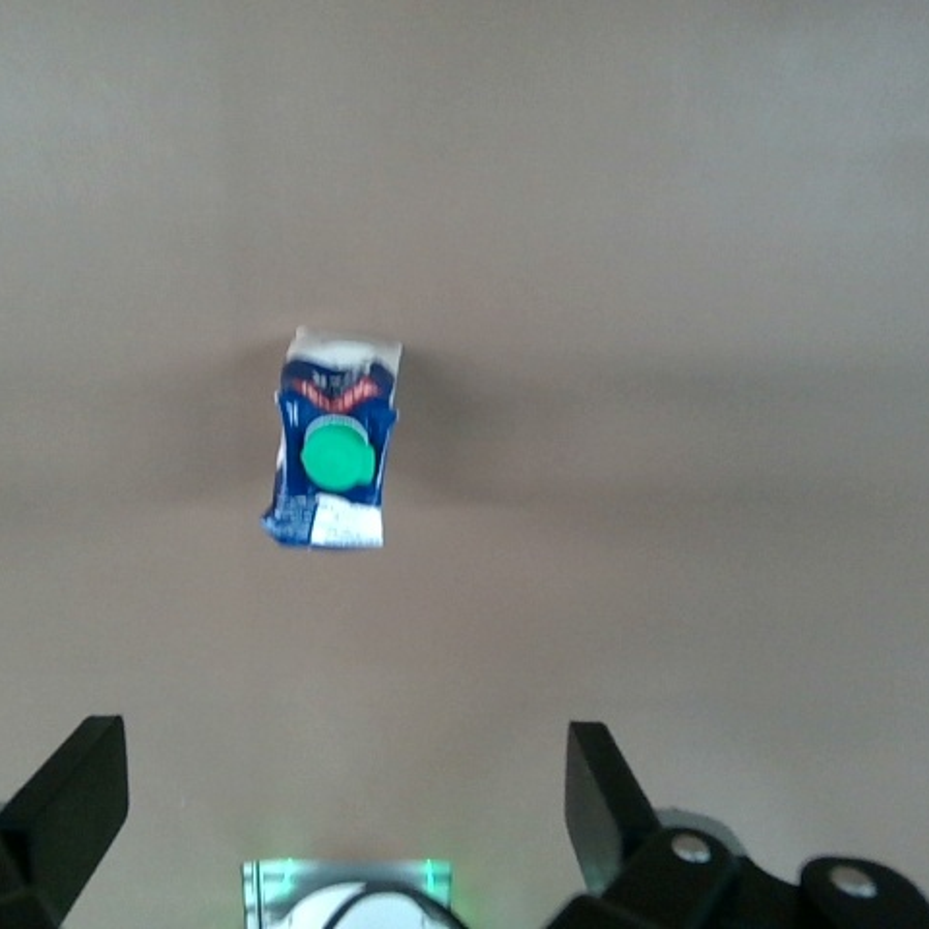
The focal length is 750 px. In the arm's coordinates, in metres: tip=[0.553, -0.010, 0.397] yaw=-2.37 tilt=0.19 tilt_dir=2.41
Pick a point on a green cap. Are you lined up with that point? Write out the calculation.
Green cap: pixel (341, 459)
Spot straight below the gripper: (370, 463)
Offset right in the image: about -0.013 m
Offset up in the image: about 0.002 m
Image right, in the arm's axes = (cos(yaw), sin(yaw)) = (cos(-2.37), sin(-2.37)) = (-0.717, -0.697)
Image up, in the arm's axes = (-sin(yaw), cos(yaw)) = (0.697, -0.717)
Move = offset right * image right + offset up * image up = -0.013 * (-0.717, -0.697) + 0.002 * (0.697, -0.717) = (0.011, 0.008) m
Target = tip + move = (0.553, -0.010) + (0.011, 0.008) = (0.564, -0.002) m
Length of the move = sqrt(0.011^2 + 0.008^2) = 0.014 m
Lined up (within 0.02 m)? 0.014 < 0.02, so yes
